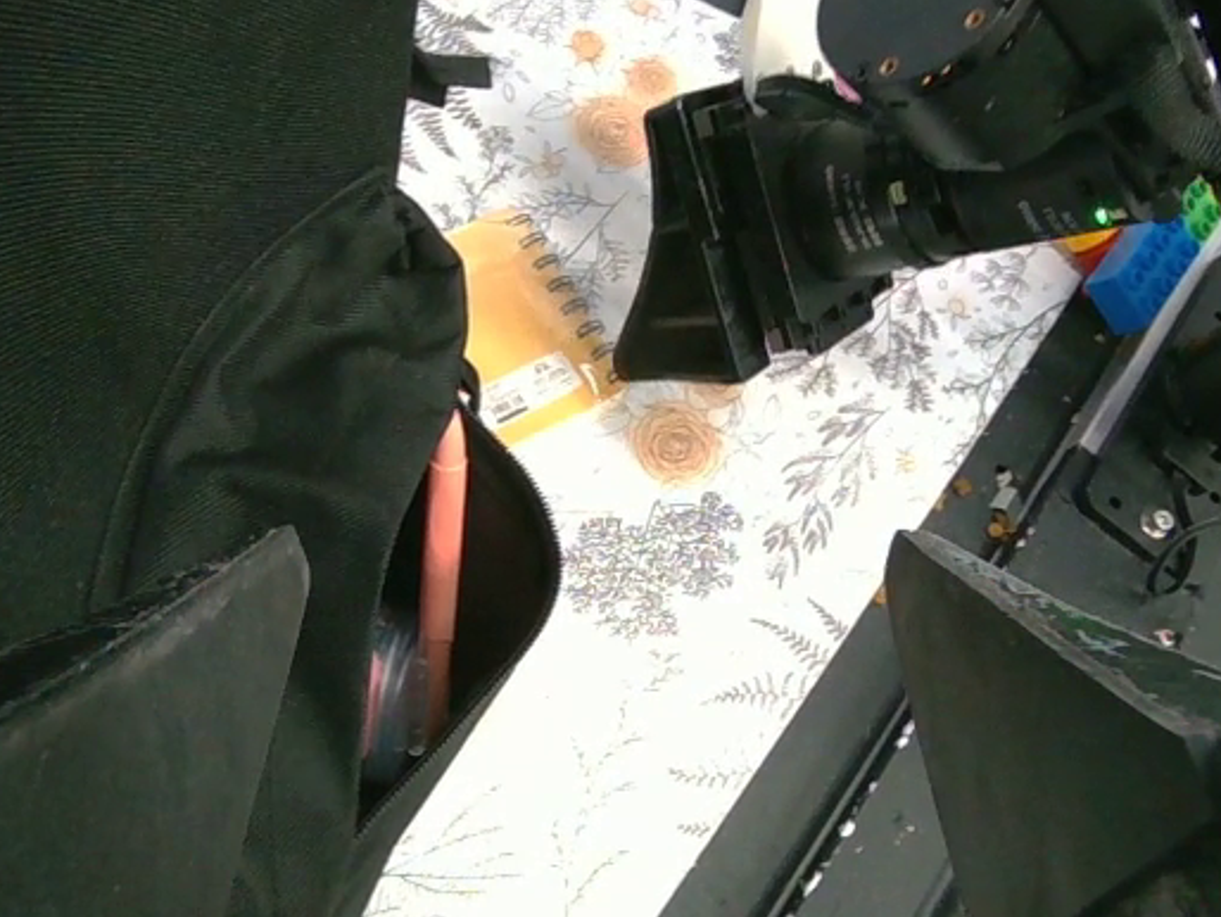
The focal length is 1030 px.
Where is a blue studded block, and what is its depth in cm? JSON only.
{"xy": [1148, 260], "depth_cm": 50.2}
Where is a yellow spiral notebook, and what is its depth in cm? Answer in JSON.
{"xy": [538, 352], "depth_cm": 45.9}
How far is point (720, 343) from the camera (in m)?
0.383
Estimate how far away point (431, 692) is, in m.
0.332
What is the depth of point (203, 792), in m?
0.114
